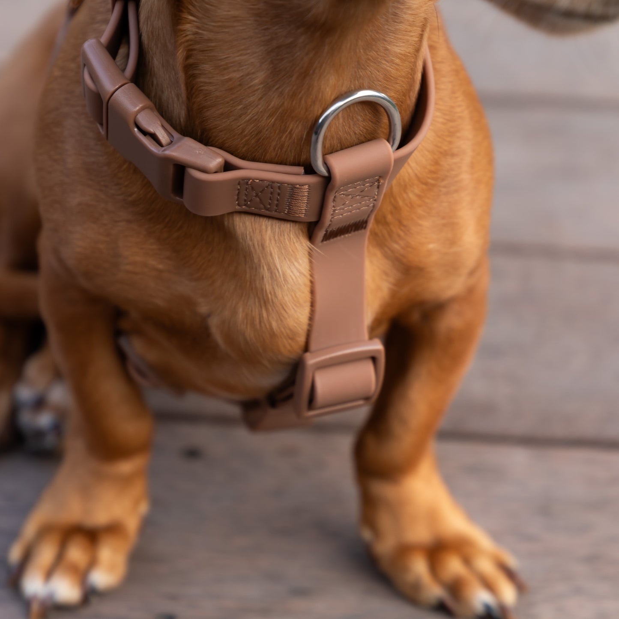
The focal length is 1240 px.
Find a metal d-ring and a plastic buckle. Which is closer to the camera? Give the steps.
Metal d-ring: at (341, 106), depth ≈ 40.5 cm
Plastic buckle: at (336, 362), depth ≈ 46.5 cm
Depths: 40.5 < 46.5
Answer: metal d-ring
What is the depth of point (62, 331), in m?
0.50
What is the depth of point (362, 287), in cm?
45.4
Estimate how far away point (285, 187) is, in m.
0.42
